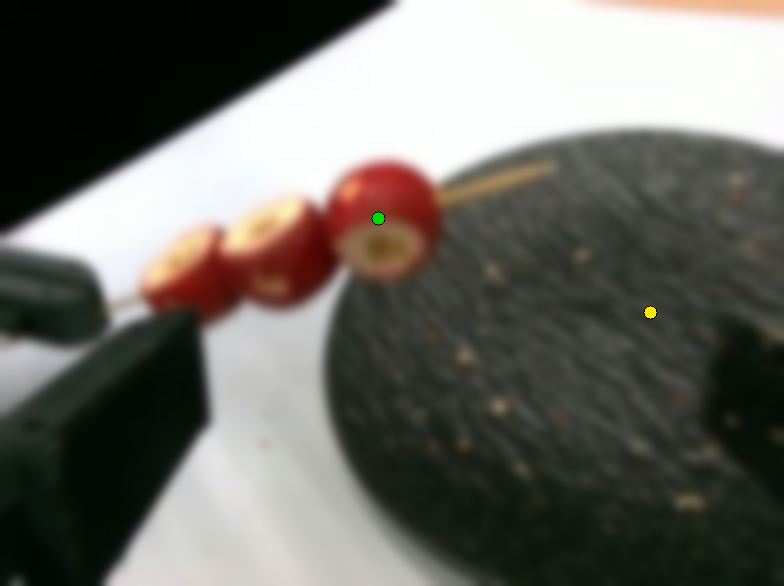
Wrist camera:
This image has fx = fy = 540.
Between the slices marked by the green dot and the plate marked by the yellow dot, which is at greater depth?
The plate

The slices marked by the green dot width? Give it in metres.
0.029 m

